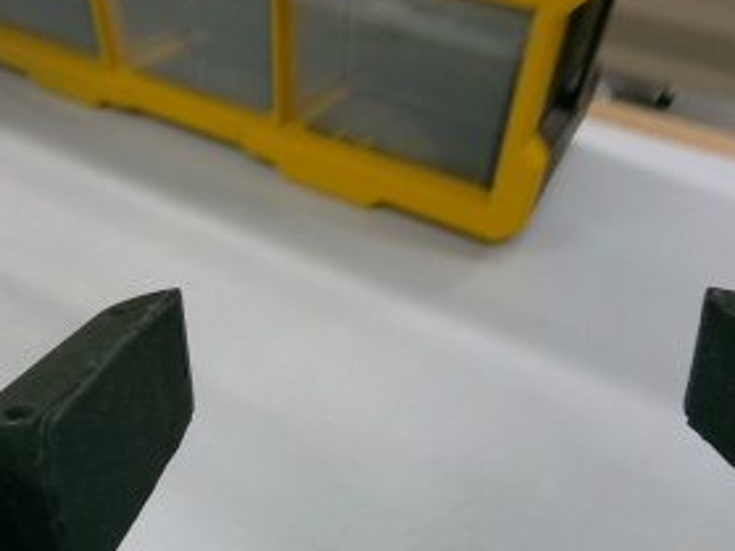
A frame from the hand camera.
### which one closer to camera, pixel (588, 230) or pixel (525, 417)?
Pixel (525, 417)

### Report the depth value at pixel (583, 523). Give it in inches. No need to be exact.
7 inches

### distance from pixel (32, 409) to pixel (417, 301) in inches? No need to be exact.
7 inches

### farther from camera: pixel (32, 409) or pixel (417, 301)?
Pixel (417, 301)

### In this image, is pixel (206, 246) over 5 inches away from the camera? (Y/N)
Y

